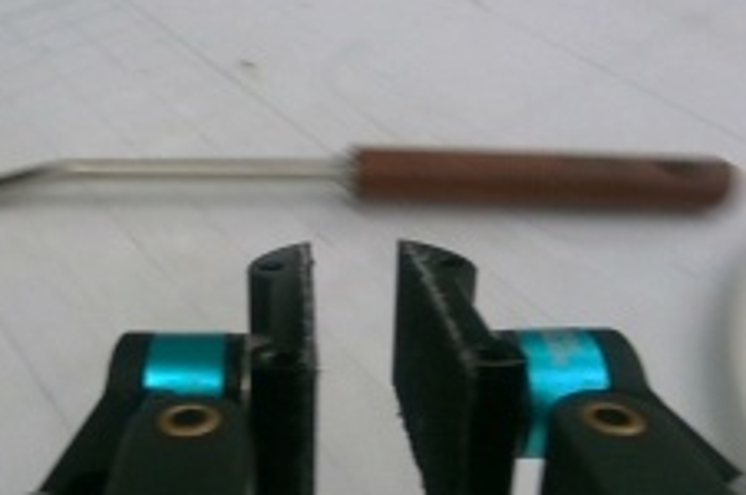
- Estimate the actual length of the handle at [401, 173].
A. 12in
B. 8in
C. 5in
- C
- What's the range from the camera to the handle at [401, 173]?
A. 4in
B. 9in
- B
